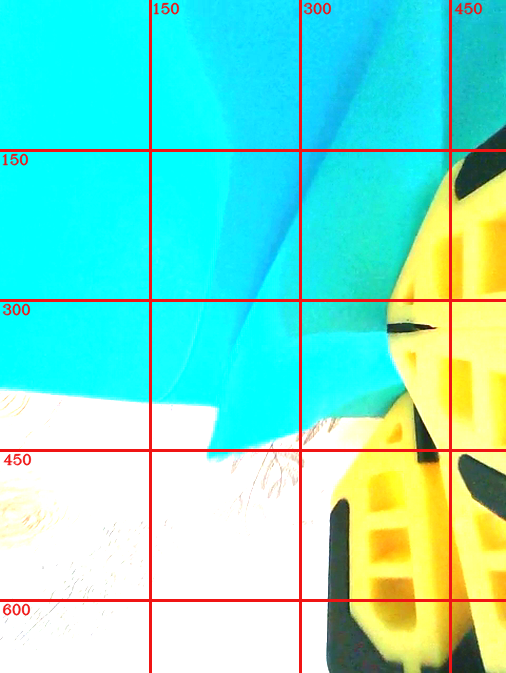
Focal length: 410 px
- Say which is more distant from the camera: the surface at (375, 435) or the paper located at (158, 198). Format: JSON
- {"answer": "surface at (375, 435)"}
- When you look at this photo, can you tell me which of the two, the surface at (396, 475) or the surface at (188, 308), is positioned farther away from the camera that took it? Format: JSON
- {"answer": "surface at (396, 475)"}
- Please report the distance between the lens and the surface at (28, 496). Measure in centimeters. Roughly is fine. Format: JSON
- {"answer_cm": 10}
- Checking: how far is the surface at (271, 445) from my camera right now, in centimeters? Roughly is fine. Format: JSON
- {"answer_cm": 11}
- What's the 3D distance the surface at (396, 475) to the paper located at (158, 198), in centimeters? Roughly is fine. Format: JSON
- {"answer_cm": 9}
